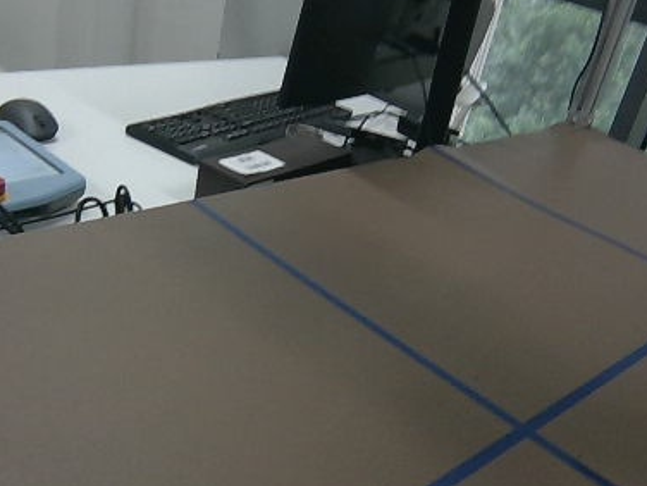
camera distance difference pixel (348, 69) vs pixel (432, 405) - 493 mm
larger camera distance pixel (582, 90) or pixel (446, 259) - pixel (582, 90)
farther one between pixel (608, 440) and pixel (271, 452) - pixel (608, 440)
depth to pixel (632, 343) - 724 mm
